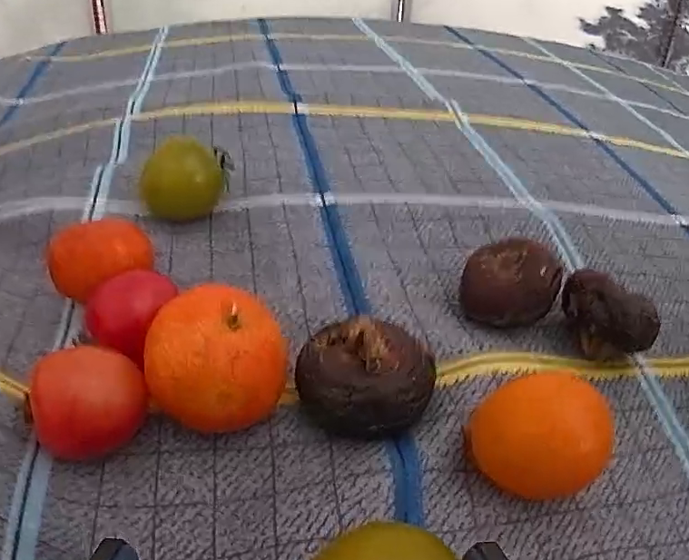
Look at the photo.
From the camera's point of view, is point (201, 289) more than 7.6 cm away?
Yes
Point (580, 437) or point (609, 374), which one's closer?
Checking point (609, 374) against point (580, 437), the one with less depth is point (580, 437).
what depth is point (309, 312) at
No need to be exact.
The depth of point (309, 312) is 19 cm.
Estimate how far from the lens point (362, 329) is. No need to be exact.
The scene depth at point (362, 329) is 15 cm.
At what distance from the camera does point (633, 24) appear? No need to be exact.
Point (633, 24) has a depth from the camera of 85 cm.
